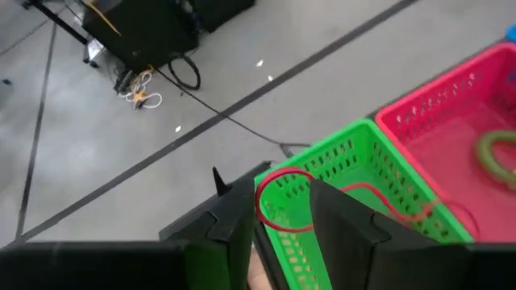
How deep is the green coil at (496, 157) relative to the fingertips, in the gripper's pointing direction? 9.7 centimetres
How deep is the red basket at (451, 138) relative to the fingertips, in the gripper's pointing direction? 12.2 centimetres
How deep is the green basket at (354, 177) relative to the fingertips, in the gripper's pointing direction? 12.4 centimetres
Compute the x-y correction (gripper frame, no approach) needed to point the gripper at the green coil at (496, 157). 18.0 centimetres right, 2.3 centimetres down
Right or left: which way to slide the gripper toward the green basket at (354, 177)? right
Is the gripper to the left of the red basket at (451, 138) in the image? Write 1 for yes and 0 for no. 1
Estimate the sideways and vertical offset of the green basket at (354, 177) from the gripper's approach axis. 7.8 centimetres right, 5.5 centimetres down
